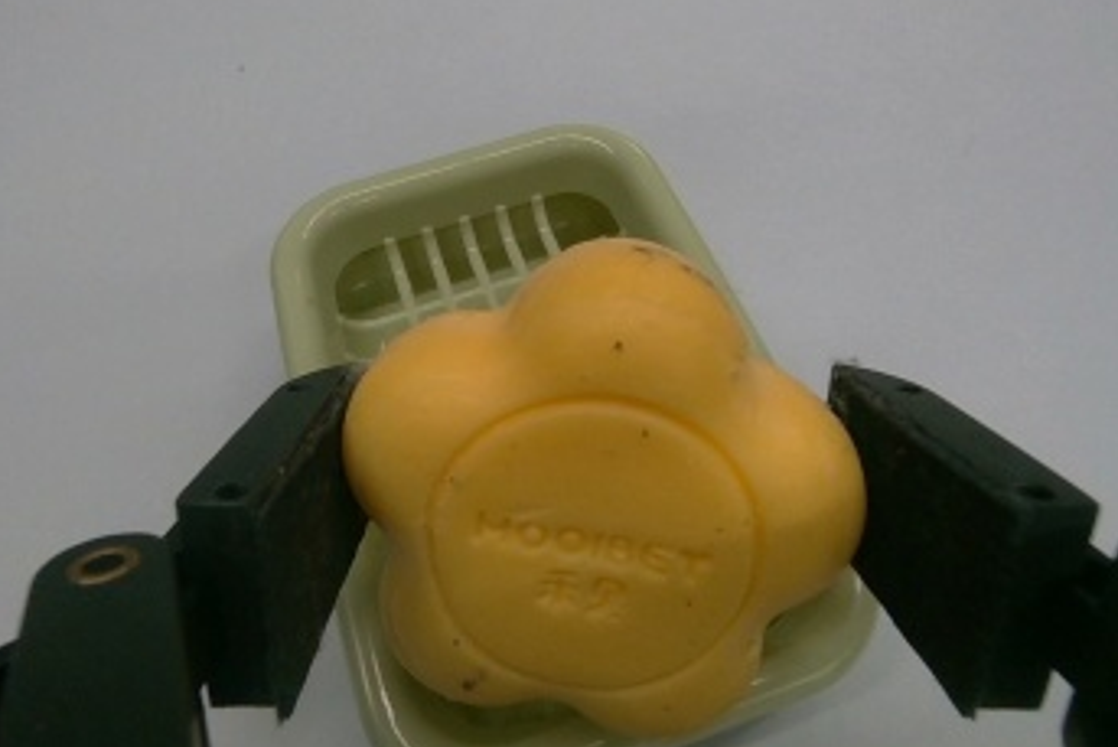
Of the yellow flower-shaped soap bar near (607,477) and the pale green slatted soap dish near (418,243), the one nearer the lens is the yellow flower-shaped soap bar.
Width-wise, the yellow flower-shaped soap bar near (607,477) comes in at five centimetres.
